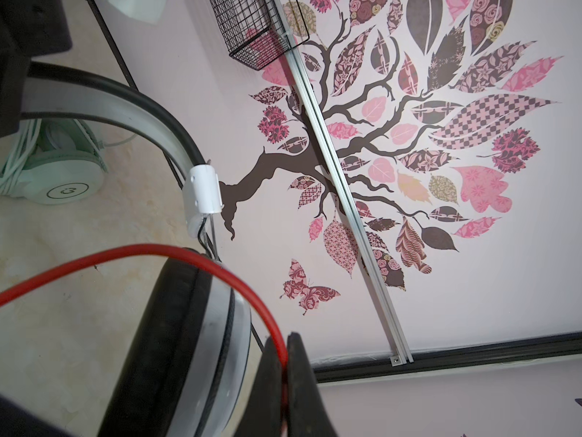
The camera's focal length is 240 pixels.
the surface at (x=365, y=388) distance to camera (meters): 0.744
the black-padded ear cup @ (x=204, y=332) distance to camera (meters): 0.107
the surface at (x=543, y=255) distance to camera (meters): 0.587
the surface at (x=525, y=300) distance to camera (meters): 0.630
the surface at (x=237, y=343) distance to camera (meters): 0.122
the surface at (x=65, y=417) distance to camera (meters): 0.340
